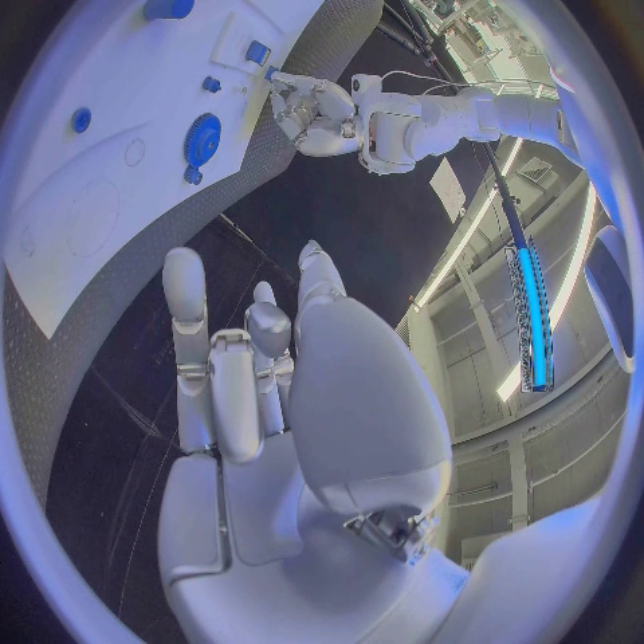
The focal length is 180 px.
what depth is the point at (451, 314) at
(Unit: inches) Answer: 104.8in.
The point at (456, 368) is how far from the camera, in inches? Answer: 94.3in.
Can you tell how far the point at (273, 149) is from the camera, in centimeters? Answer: 41.7cm.
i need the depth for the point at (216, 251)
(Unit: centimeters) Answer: 77.3cm.
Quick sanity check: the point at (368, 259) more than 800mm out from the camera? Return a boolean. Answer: True
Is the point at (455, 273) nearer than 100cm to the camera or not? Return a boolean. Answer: False
